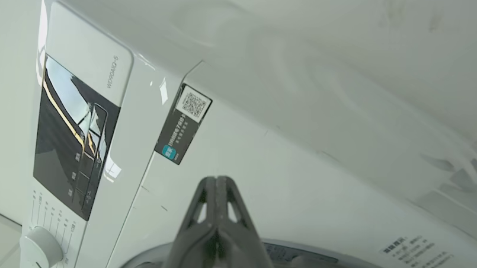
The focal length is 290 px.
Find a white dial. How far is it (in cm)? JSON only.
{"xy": [41, 249], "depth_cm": 37.1}
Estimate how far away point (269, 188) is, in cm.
24.5
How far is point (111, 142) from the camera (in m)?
0.28
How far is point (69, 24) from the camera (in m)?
0.25
